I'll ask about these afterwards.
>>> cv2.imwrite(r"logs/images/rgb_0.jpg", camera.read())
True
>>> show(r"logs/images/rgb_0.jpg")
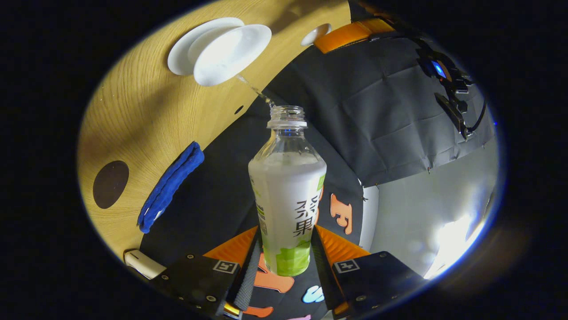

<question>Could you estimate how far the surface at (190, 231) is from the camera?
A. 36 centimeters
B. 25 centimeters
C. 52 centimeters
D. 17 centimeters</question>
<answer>A</answer>
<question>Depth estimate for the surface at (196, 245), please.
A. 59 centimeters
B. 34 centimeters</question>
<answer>B</answer>
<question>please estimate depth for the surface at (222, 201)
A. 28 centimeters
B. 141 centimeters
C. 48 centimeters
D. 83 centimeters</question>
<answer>C</answer>
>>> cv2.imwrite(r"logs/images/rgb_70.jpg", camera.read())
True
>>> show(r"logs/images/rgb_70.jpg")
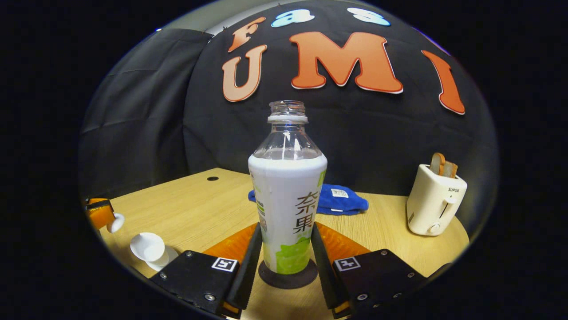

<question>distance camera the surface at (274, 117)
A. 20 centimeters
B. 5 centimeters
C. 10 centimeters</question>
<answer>C</answer>
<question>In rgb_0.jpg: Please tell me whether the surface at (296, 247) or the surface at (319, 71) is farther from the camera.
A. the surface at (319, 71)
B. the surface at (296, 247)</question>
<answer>A</answer>
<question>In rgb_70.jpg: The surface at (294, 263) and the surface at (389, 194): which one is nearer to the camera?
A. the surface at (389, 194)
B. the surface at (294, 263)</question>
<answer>B</answer>
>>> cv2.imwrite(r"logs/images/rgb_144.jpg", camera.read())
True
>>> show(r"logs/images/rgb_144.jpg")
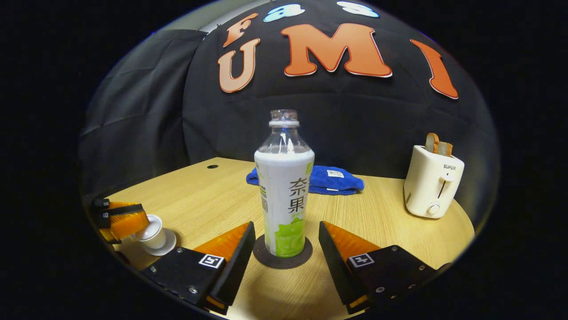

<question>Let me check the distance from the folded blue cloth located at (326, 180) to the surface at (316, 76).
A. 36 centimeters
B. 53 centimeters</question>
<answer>A</answer>
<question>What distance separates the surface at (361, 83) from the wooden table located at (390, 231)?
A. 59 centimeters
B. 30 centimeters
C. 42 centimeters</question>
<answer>C</answer>
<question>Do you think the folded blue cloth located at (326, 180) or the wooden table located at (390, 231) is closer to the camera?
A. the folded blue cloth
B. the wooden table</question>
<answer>B</answer>
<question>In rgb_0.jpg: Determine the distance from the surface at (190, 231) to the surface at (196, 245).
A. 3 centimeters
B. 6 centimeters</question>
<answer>B</answer>
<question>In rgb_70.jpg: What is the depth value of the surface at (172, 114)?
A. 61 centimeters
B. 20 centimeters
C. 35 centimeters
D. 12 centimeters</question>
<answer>A</answer>
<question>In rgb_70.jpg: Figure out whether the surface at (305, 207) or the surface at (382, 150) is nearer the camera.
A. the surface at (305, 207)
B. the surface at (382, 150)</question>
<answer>A</answer>
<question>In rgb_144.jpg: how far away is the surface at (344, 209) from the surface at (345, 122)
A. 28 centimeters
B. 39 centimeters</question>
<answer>A</answer>
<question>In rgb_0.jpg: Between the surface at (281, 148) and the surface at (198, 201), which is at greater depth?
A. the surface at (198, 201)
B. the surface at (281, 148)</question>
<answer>A</answer>
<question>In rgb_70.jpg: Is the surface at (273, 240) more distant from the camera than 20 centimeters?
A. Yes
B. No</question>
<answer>B</answer>
